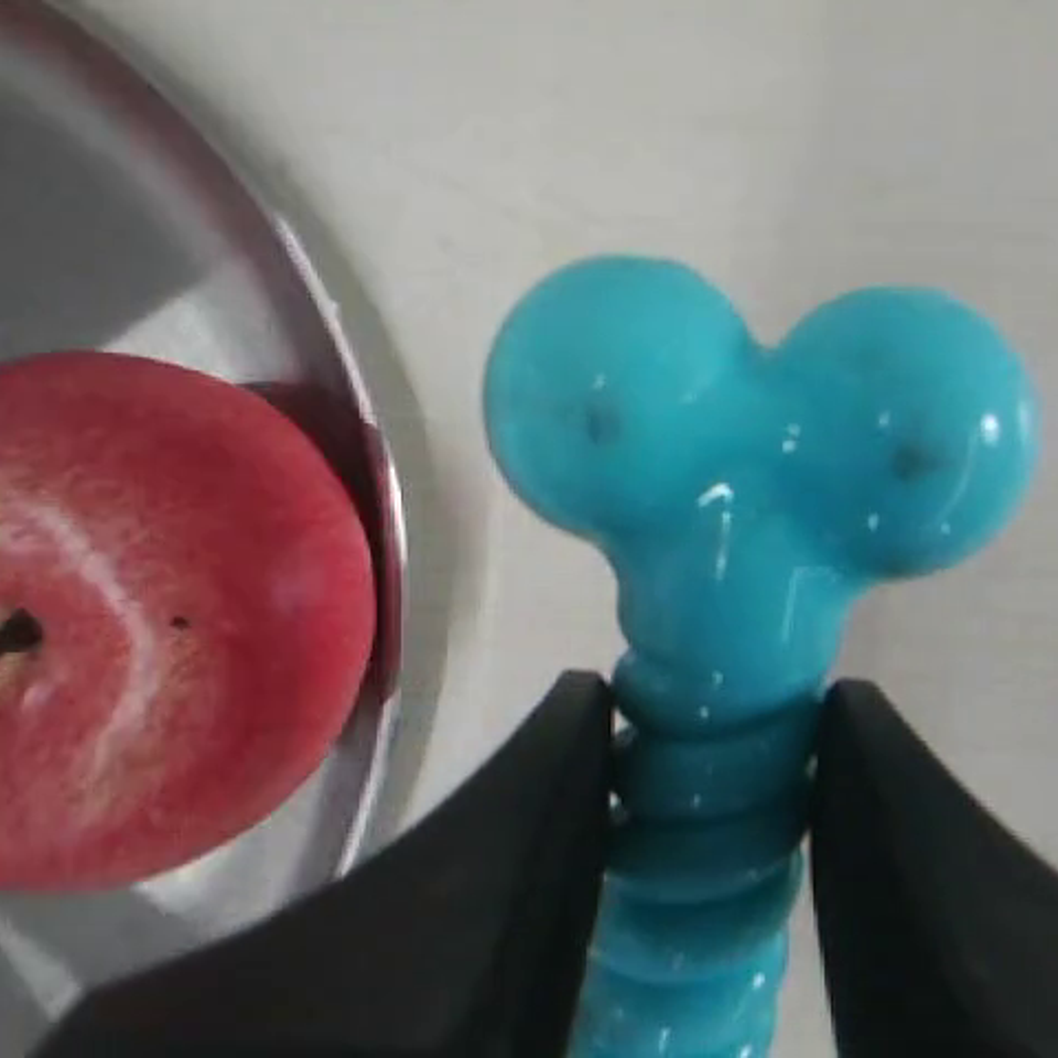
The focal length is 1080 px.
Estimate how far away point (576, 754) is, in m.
0.10
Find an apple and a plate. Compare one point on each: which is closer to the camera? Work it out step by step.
Apple: pixel (181, 585), depth ≈ 14.2 cm
Plate: pixel (133, 243), depth ≈ 20.1 cm
Depths: 14.2 < 20.1
Answer: apple
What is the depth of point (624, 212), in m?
0.21
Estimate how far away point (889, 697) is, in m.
0.22
